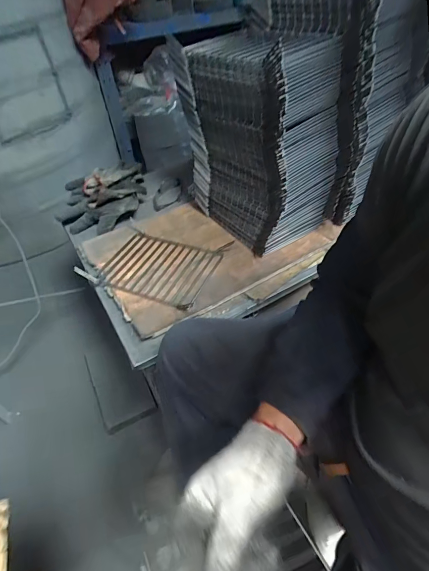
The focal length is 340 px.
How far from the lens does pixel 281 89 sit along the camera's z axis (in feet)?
1.864

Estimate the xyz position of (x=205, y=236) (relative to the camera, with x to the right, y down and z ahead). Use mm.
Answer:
(-23, -123, 872)

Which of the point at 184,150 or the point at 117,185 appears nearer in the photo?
the point at 117,185

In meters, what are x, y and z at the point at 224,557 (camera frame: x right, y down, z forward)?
(0.009, 0.240, 0.301)

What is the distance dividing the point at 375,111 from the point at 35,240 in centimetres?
136.6

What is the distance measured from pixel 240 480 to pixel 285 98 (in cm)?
56.9

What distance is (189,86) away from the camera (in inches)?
29.70

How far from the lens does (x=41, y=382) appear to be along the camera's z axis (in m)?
1.259

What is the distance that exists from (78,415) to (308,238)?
3.437 feet

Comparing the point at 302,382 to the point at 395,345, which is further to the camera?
the point at 302,382

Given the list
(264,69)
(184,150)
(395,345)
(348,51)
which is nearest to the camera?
(395,345)

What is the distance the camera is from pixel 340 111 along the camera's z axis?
72.2 cm

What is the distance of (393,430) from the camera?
1.096 feet

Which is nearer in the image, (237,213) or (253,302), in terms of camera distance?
(253,302)

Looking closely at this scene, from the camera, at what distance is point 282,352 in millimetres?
430

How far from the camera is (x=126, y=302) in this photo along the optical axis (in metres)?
0.725

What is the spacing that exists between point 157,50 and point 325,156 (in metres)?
1.740

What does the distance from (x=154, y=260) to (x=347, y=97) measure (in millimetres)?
539

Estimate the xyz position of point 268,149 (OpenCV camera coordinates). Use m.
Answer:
(0.102, -0.257, 0.653)

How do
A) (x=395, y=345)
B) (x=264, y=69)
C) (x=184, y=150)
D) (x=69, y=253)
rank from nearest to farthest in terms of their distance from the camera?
(x=395, y=345)
(x=264, y=69)
(x=69, y=253)
(x=184, y=150)

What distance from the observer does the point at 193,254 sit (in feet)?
2.741

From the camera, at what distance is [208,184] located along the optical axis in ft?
2.858

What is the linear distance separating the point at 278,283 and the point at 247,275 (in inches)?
2.80
